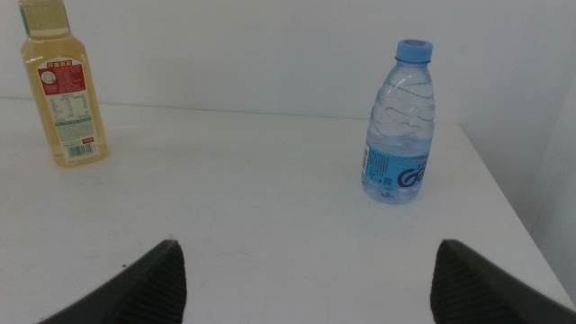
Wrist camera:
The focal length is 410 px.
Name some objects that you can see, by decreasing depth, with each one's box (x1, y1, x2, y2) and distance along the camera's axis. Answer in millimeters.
yellow liquid bottle: [19, 0, 108, 166]; 420 mm
clear plastic water bottle: [362, 40, 435, 204]; 387 mm

